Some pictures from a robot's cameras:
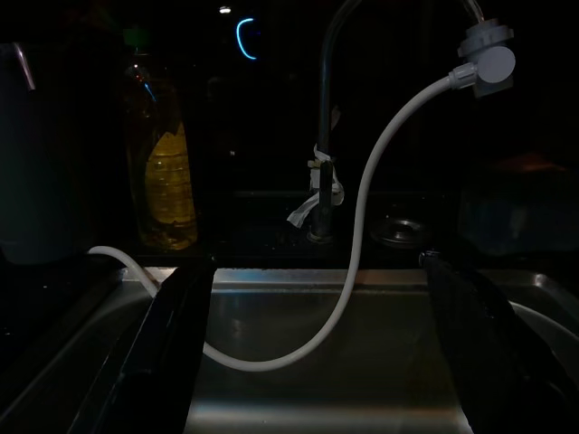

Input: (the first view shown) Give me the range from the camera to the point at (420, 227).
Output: 47.8 centimetres from the camera.
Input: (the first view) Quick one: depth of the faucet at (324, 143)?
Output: Maybe 43.1 centimetres.
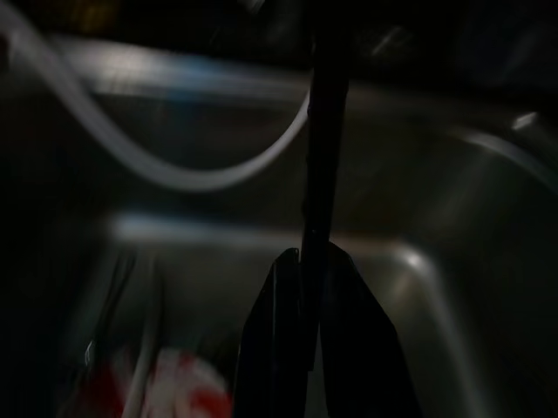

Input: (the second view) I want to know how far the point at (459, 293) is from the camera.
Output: 36.8 centimetres, roughly.
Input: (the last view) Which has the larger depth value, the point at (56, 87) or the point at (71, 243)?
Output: Probably the point at (71, 243).
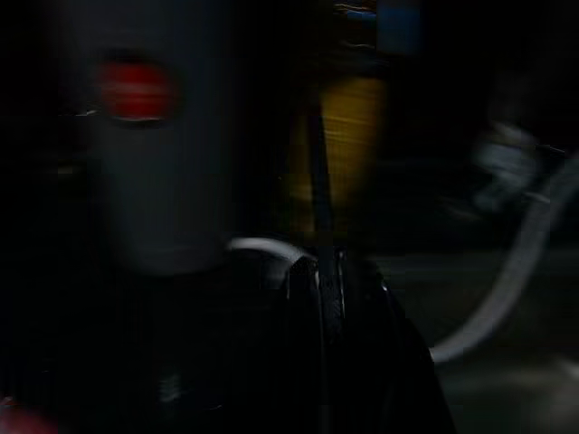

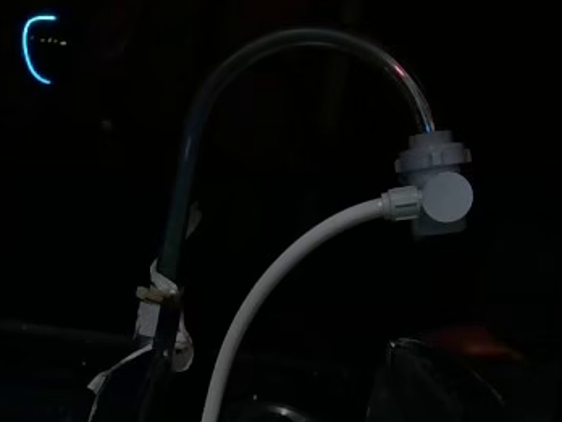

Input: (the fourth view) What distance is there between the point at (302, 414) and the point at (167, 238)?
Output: It's about 18.9 centimetres.
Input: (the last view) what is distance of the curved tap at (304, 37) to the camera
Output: It's about 40.3 centimetres away.
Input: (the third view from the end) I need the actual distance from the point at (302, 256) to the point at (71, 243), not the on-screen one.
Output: Best guess: 38.2 centimetres.
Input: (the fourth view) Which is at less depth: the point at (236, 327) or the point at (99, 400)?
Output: The point at (99, 400) is closest.
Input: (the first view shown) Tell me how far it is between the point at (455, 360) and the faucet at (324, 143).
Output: Roughly 36.3 centimetres in a straight line.
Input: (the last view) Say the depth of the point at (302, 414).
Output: Around 51.7 centimetres.
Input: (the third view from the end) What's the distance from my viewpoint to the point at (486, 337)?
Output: Looks like 33.2 centimetres.
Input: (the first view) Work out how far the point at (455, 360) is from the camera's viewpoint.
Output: It's roughly 8.5 centimetres from the lens.
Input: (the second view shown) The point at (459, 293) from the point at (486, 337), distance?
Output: It's about 4.9 centimetres.
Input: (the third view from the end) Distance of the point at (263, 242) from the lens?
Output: The camera is 42.6 centimetres from the point at (263, 242).
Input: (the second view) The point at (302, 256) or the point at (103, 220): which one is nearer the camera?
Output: That would be the point at (302, 256).
